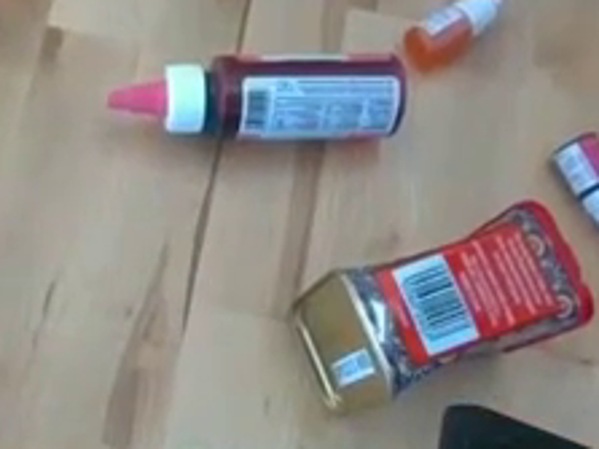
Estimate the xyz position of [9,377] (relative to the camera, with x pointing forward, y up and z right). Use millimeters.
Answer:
(318, -59, -111)

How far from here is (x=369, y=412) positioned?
1.152 feet

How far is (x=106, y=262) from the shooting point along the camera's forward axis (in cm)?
34.5

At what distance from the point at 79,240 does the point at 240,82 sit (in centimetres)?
9.0

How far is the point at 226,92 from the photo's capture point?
1.157ft

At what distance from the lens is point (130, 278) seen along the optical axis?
0.345 meters

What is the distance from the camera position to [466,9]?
413mm

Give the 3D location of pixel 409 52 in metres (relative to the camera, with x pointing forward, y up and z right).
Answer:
(0.415, 0.076, 0.045)

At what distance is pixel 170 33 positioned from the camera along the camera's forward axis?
39.2 centimetres

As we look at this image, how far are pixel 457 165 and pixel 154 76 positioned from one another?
13.6cm

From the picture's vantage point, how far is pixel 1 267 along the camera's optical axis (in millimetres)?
333

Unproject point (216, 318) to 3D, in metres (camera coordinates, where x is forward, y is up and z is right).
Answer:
(0.349, -0.038, -0.034)

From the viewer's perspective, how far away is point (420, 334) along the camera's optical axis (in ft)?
0.970

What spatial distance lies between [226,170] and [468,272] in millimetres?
115

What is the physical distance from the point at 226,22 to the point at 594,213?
0.575 ft

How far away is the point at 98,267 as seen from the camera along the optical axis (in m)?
0.344

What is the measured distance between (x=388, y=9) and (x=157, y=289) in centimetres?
17.4

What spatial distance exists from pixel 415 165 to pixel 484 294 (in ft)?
0.343
